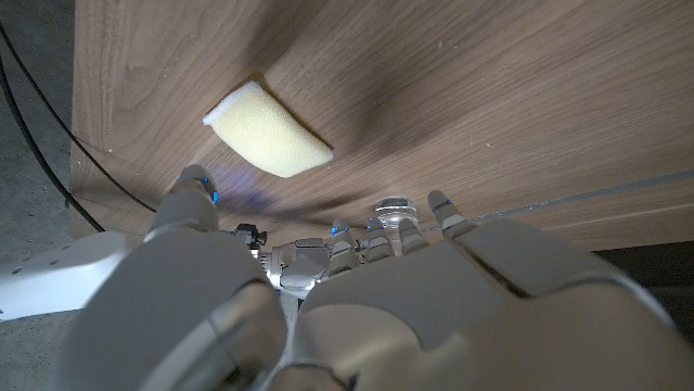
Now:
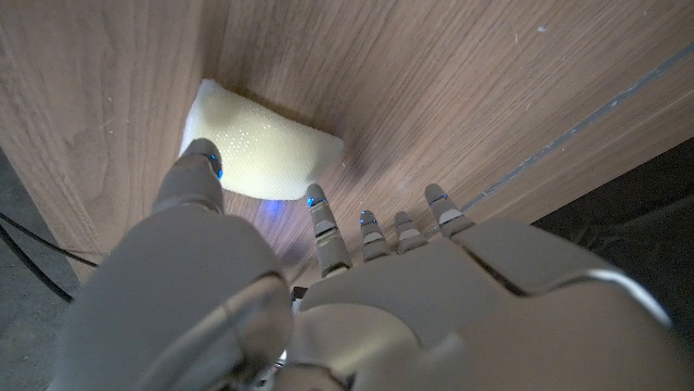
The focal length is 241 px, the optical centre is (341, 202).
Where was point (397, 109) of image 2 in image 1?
[380, 150]
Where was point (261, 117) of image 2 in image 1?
[281, 119]
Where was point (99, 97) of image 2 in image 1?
[169, 54]
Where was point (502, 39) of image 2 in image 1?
[462, 141]
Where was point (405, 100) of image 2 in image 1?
[387, 147]
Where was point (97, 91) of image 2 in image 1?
[170, 50]
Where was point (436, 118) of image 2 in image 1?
[406, 167]
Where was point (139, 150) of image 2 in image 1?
[179, 95]
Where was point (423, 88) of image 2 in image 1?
[402, 145]
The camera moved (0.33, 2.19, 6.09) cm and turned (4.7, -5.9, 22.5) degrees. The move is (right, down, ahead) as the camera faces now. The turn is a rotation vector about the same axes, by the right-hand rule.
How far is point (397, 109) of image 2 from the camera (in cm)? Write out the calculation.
Same point in image 1: (380, 150)
Lens distortion: small, but non-square pixels can throw off triangulation
Estimated depth ≈ 19.3 cm
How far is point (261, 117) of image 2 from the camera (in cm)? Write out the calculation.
Same point in image 1: (281, 119)
Lens distortion: small, but non-square pixels can throw off triangulation
Estimated depth ≈ 15.7 cm
